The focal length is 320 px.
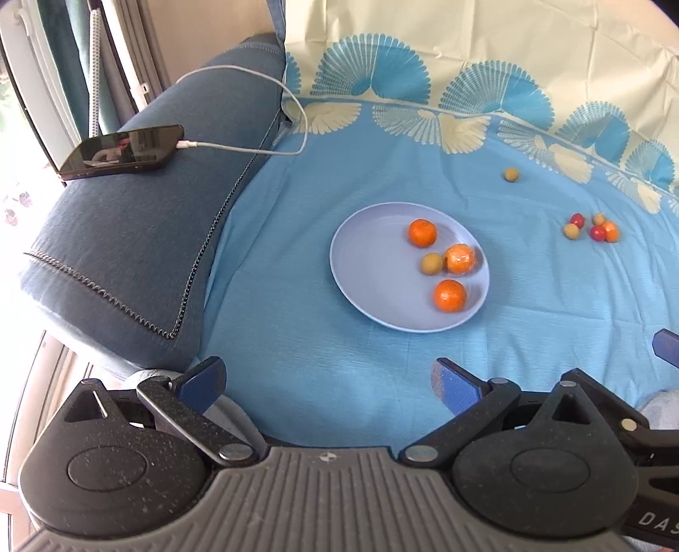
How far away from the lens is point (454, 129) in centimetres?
56.7

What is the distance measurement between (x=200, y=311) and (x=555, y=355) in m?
0.43

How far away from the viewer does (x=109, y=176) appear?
267 millimetres

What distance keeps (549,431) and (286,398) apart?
0.28 meters

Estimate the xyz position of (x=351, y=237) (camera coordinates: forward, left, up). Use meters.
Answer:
(0.400, -0.026, 0.059)

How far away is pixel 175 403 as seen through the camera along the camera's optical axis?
7.8 cm

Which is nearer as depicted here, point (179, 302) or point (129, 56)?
point (179, 302)

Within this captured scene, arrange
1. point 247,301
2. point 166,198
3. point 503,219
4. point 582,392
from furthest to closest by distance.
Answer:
point 503,219, point 247,301, point 166,198, point 582,392

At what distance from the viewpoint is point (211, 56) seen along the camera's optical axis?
2.410ft

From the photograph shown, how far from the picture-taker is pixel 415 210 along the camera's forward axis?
42.4 centimetres

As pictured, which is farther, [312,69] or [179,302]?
[312,69]

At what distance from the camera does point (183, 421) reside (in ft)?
0.23

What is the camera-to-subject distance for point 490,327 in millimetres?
338

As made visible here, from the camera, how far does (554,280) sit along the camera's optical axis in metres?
0.37

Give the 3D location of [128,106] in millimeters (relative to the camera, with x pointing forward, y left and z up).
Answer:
(637, 560, 491)

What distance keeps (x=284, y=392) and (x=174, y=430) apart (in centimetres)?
25.3

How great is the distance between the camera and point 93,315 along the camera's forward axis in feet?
0.69

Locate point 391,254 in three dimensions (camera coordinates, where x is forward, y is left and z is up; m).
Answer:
(0.396, -0.077, 0.037)

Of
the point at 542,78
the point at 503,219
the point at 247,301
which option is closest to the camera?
the point at 247,301

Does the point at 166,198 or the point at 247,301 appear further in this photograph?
the point at 247,301

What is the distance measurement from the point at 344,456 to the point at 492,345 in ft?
1.06

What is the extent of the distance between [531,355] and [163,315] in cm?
41.0

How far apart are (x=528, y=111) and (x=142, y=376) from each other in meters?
0.83
